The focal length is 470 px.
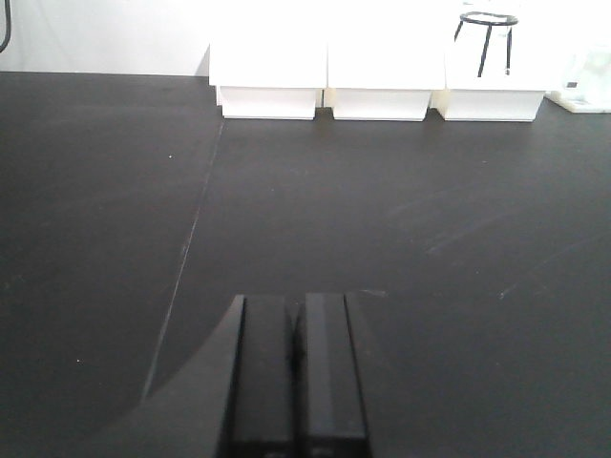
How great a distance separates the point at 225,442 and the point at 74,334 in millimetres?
287

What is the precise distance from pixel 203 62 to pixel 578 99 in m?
0.613

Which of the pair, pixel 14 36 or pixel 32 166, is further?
pixel 14 36

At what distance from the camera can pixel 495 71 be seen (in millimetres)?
725

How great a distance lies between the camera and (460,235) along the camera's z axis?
1.407ft

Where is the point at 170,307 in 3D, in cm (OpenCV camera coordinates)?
(-8.8, 7.1, 34.0)

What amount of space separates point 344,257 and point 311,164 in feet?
0.582

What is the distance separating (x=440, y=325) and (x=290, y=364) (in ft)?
0.885

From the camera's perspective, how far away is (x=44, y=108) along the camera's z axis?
26.66 inches

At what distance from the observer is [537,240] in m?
0.425

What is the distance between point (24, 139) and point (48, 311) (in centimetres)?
33.4

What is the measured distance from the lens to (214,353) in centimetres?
8.8

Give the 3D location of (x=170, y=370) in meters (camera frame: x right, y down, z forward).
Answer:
(-0.075, 0.099, 0.292)

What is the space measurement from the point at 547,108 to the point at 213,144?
0.515m

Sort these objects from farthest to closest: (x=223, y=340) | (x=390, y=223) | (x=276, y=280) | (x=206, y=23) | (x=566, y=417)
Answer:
(x=206, y=23) → (x=390, y=223) → (x=276, y=280) → (x=566, y=417) → (x=223, y=340)

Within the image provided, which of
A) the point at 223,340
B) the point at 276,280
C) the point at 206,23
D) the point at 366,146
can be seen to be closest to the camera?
the point at 223,340

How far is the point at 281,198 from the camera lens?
0.478 m

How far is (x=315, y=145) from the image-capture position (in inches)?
23.39

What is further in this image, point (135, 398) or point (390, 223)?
point (390, 223)

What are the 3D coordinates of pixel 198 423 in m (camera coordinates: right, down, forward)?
(-0.014, 0.030, 0.068)

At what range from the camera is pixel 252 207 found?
0.462 meters

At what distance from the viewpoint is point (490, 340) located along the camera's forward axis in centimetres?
32.2

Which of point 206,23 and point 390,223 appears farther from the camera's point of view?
point 206,23
